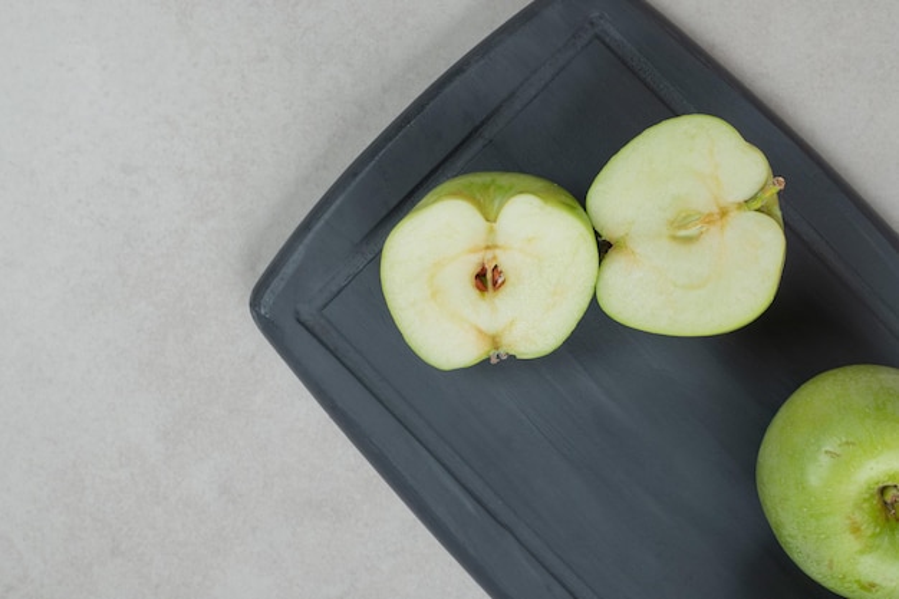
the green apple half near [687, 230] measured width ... 7.5cm
